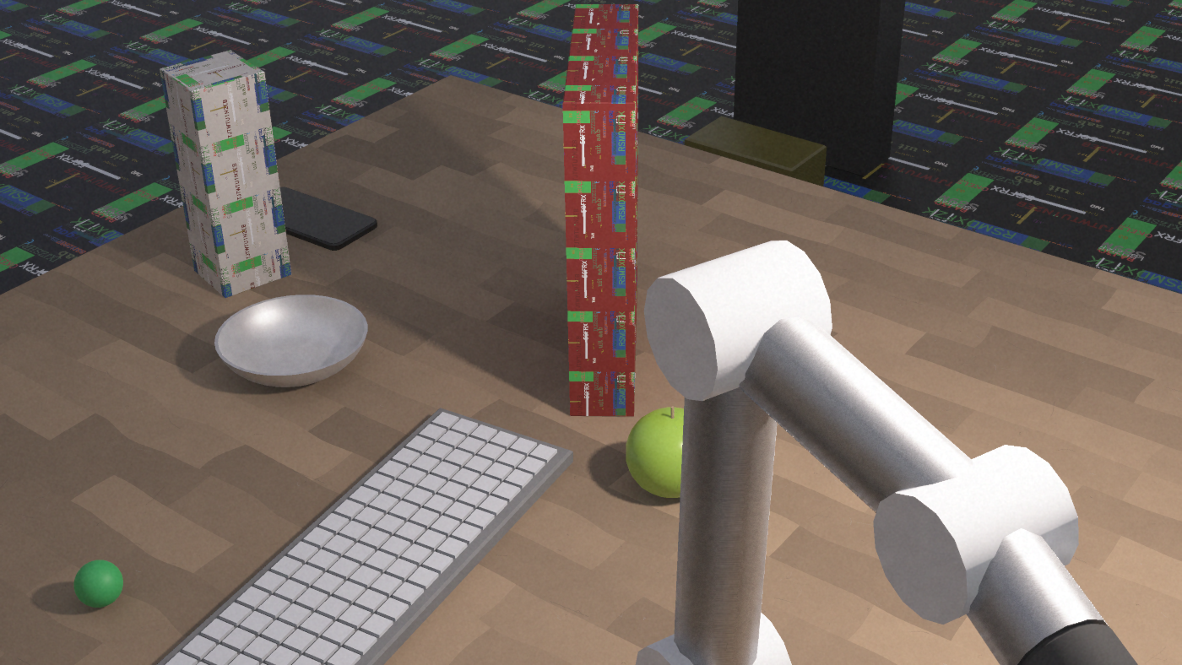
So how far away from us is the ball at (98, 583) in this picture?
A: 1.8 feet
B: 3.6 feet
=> B: 3.6 feet
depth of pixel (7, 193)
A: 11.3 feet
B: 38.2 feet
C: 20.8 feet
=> A: 11.3 feet
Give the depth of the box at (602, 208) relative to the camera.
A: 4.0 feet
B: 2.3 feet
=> A: 4.0 feet
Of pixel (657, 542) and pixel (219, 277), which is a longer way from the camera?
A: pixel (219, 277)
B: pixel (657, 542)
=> A: pixel (219, 277)
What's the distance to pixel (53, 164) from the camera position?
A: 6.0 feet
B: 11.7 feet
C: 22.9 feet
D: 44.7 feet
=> B: 11.7 feet
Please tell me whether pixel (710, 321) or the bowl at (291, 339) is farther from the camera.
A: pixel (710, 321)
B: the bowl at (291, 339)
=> B: the bowl at (291, 339)
